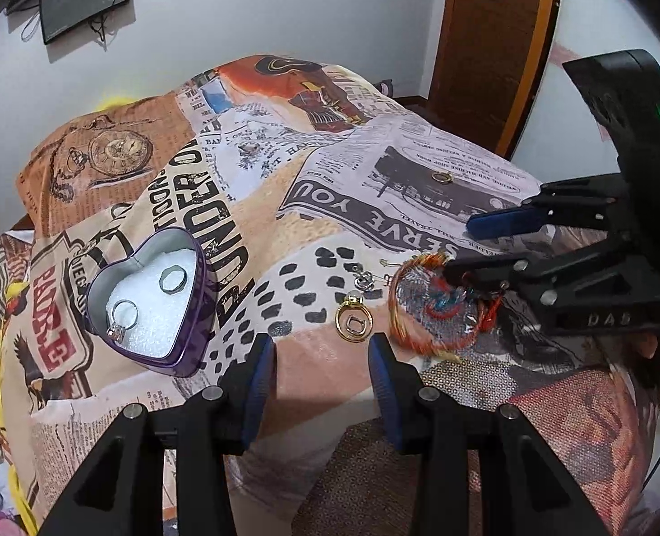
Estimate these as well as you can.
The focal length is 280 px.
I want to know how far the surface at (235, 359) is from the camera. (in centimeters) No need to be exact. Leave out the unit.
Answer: 13
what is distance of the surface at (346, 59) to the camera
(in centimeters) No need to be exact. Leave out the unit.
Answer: 133
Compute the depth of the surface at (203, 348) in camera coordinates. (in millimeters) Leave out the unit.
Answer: 163
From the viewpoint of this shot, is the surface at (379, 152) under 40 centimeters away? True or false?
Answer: true
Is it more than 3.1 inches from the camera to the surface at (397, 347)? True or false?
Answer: true
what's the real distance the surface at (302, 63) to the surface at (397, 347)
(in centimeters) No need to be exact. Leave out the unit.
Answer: 67
